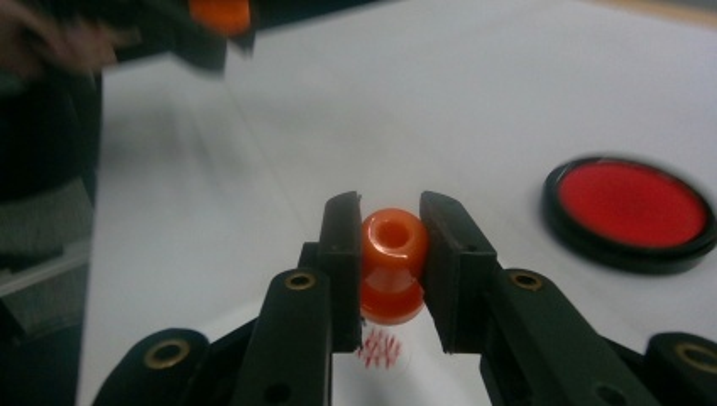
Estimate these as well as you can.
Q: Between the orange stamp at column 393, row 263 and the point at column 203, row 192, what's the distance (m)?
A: 0.172
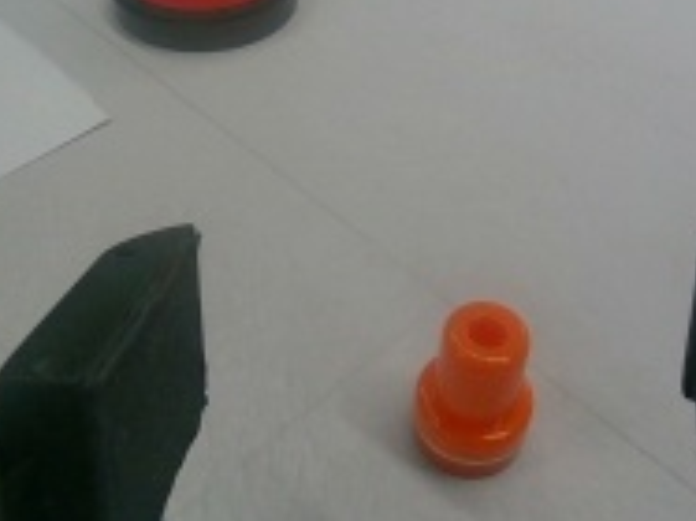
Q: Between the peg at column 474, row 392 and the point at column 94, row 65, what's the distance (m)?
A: 0.188
